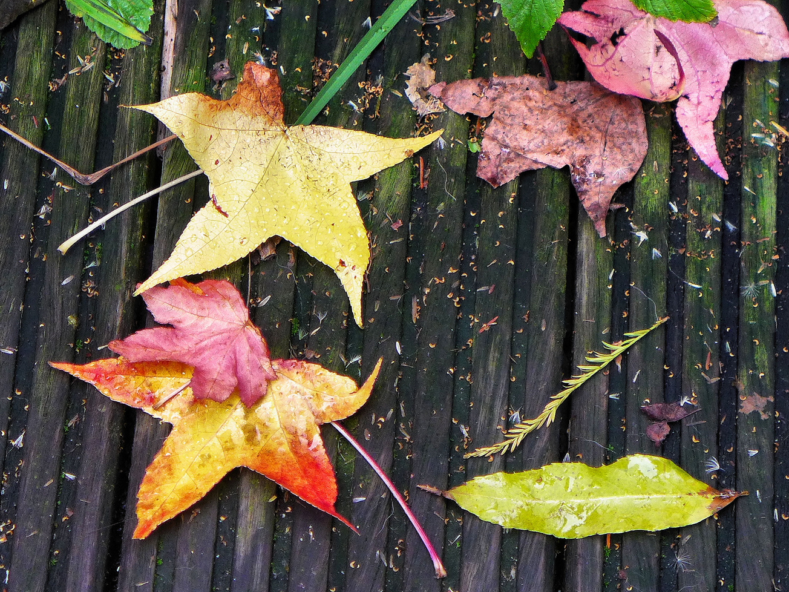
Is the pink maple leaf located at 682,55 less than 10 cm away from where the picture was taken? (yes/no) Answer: no
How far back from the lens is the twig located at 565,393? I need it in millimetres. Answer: 311 mm
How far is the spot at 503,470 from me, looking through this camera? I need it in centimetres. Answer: 31.1 cm
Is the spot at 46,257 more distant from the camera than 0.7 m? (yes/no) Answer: no
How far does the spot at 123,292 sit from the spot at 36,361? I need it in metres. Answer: 0.044 m
